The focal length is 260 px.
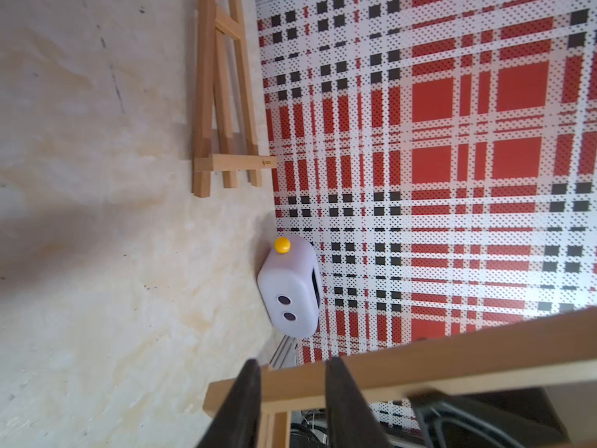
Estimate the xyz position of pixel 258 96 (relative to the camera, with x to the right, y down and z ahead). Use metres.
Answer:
(-0.080, -0.240, 0.528)

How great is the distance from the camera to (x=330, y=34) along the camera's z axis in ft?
1.770

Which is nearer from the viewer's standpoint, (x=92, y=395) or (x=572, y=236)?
(x=92, y=395)

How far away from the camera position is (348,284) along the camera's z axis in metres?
0.654

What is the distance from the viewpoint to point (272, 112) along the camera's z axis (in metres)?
0.612

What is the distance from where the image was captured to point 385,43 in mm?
515

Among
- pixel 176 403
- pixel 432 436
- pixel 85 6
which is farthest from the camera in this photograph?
pixel 176 403

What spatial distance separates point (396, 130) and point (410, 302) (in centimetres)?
36.0

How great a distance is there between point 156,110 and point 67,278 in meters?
0.183

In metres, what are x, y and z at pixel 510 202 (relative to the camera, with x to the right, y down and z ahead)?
(0.402, -0.038, 0.514)

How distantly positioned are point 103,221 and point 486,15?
643mm

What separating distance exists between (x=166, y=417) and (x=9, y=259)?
23.4 centimetres

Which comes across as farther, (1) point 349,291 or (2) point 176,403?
(1) point 349,291

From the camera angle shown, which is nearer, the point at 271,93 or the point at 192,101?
the point at 192,101

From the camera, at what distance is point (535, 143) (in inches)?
18.98

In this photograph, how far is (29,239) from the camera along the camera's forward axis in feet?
0.610

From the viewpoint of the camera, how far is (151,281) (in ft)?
0.939

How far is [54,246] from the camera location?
20.0 cm

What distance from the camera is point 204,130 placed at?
0.340 meters

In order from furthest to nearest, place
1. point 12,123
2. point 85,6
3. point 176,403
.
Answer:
point 176,403 > point 85,6 > point 12,123

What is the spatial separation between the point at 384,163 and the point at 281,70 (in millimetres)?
297

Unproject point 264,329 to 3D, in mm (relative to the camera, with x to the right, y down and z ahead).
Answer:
(-73, 208, 555)

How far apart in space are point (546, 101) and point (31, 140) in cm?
69.4
